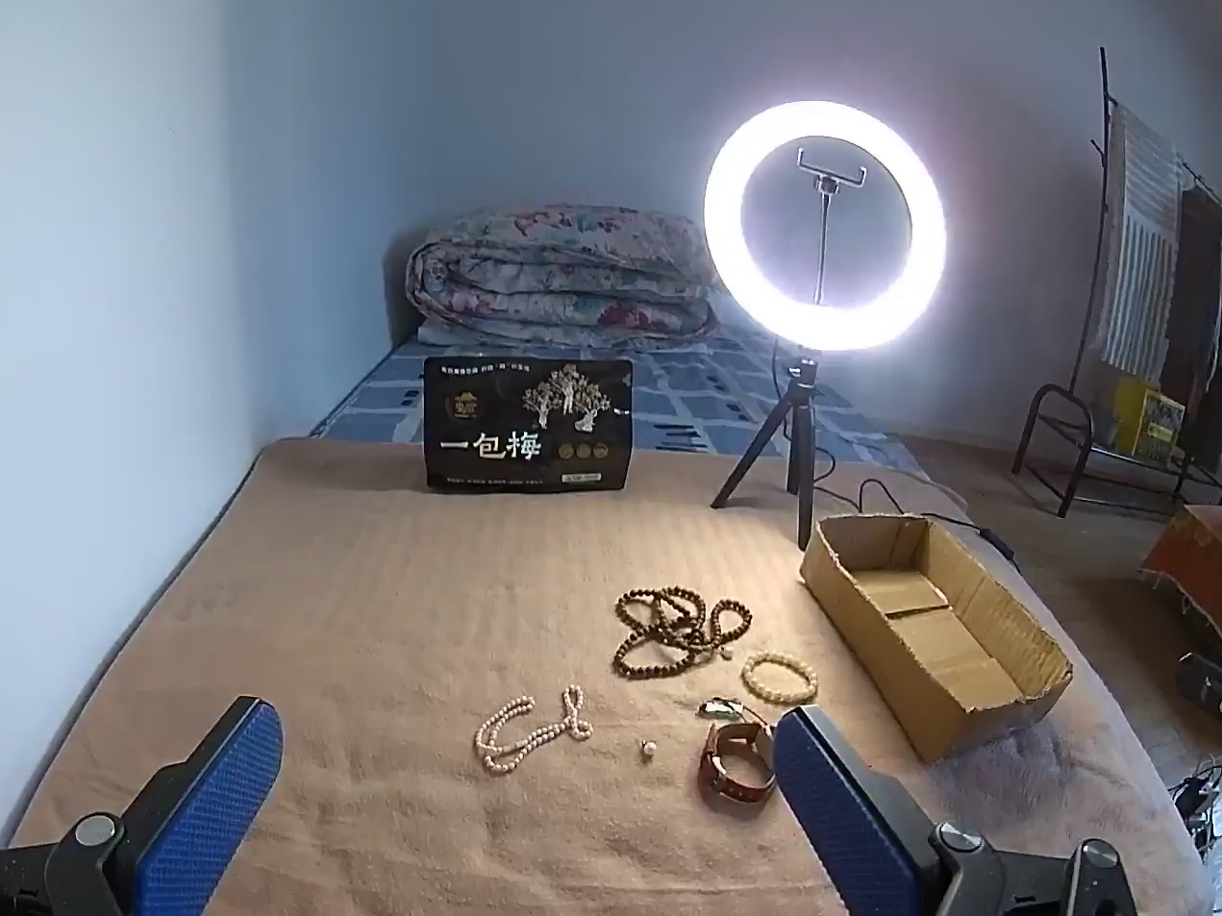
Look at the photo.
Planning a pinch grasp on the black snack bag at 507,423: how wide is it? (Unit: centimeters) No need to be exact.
15cm
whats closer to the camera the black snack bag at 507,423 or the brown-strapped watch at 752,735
the brown-strapped watch
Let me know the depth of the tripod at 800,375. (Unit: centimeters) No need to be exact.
57cm
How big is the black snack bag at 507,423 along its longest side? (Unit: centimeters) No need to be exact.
24cm
